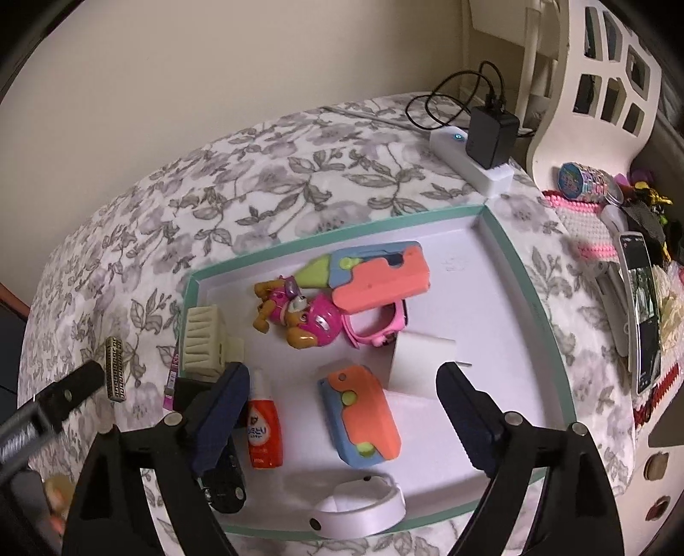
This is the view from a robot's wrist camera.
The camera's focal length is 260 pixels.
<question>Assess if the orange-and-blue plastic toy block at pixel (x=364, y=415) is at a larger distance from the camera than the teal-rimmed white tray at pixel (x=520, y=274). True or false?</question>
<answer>False</answer>
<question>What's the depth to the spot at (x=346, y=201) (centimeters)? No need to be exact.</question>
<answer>27 centimeters</answer>
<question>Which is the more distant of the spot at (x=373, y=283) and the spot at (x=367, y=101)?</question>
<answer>The spot at (x=367, y=101)</answer>
